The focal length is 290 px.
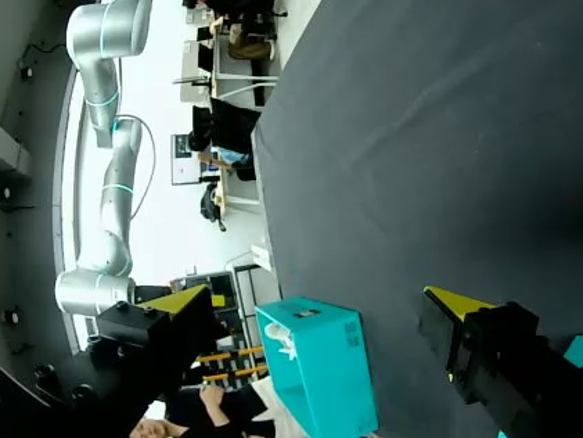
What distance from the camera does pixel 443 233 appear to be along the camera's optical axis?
32.3 centimetres

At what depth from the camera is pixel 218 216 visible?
3.056 m

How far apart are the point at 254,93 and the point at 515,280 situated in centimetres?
363.1

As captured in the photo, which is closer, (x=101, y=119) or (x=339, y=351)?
(x=339, y=351)

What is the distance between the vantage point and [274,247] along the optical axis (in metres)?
1.063

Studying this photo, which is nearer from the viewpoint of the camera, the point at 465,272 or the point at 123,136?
the point at 465,272

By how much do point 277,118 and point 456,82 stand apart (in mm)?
658

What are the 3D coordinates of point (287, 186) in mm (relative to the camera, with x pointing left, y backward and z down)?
(12, -846, -94)

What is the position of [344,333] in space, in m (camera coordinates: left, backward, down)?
(-0.096, -0.527, 0.222)

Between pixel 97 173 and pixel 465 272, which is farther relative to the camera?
pixel 97 173

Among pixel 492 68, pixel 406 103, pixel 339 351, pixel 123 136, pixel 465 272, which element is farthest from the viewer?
pixel 123 136

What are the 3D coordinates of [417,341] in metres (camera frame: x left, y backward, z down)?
(-0.183, -0.386, 0.191)

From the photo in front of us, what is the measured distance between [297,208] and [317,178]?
6.59 inches

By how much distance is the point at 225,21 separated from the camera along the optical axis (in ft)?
8.801

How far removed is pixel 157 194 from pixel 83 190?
977mm

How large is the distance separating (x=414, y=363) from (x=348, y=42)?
0.560 m

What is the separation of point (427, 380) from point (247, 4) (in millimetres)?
3472

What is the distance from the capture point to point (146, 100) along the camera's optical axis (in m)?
3.085

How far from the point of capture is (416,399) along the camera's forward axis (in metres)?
0.394

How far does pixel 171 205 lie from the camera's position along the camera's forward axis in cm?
308.2

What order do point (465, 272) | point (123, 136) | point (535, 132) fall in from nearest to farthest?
point (535, 132) < point (465, 272) < point (123, 136)

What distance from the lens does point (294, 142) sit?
74.9cm

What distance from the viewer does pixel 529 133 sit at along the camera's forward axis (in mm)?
194
